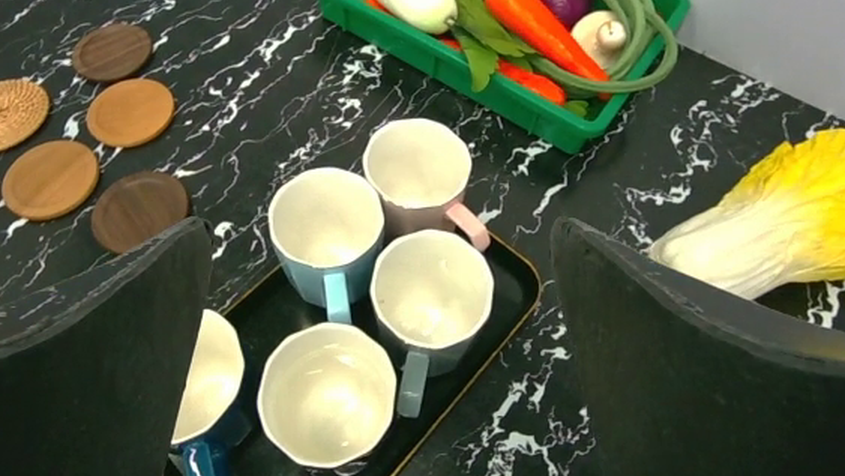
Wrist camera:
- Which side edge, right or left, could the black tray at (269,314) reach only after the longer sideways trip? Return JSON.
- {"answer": "right"}
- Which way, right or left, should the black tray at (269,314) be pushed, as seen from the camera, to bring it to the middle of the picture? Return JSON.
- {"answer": "right"}
